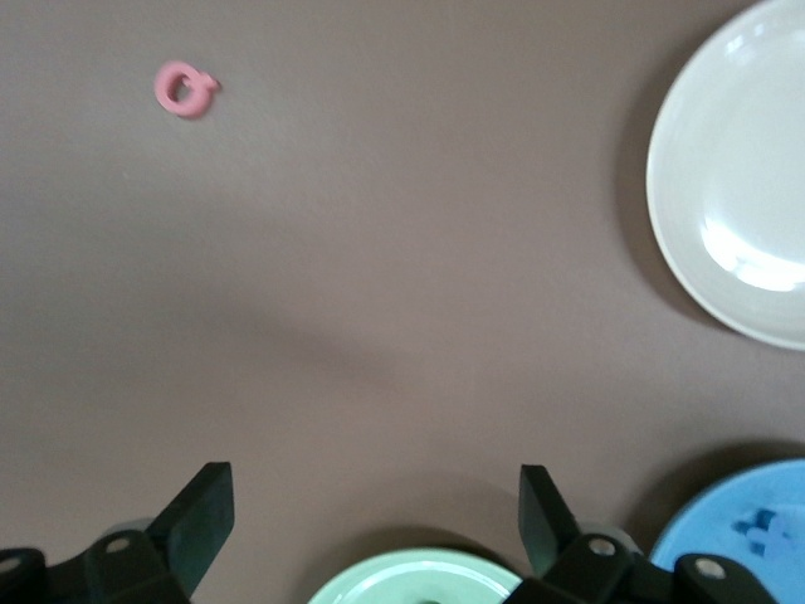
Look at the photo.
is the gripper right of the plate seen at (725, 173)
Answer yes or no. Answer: No.
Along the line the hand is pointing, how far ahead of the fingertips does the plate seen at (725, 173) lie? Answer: 13.5 cm.
